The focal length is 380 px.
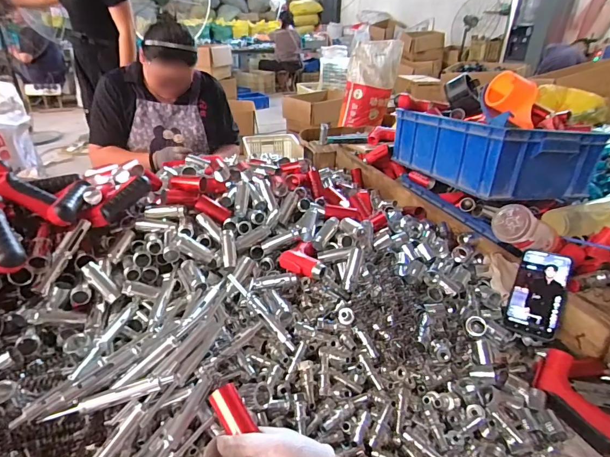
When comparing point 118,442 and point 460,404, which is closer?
point 118,442

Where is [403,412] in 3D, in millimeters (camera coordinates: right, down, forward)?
(124, 231, 482)

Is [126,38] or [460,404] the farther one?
[126,38]

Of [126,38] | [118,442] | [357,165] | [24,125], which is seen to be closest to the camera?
[118,442]

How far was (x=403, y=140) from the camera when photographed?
1038 mm

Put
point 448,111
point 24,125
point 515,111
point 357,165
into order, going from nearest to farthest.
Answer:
point 515,111 < point 448,111 < point 357,165 < point 24,125

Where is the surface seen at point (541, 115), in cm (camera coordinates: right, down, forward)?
(51.7, -24.6, 82.5)

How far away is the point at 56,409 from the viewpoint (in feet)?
1.39

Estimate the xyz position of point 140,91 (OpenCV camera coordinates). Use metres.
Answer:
(-0.597, -0.501, 1.396)

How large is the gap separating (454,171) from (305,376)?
1.920 ft

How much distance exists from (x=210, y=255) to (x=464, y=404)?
1.431 feet

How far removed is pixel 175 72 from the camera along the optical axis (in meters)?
1.30

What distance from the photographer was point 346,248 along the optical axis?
2.137 feet

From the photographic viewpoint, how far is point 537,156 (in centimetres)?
74.0

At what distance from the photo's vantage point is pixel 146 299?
596mm

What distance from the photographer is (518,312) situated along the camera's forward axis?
2.084 ft

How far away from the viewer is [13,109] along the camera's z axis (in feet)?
4.32

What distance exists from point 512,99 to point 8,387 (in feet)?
3.01

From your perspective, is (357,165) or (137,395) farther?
(357,165)

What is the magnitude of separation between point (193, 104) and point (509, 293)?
129.1cm

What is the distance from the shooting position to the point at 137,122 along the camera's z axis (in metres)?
1.40

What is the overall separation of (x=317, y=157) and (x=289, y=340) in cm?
89.0

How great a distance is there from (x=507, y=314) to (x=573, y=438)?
0.19 m
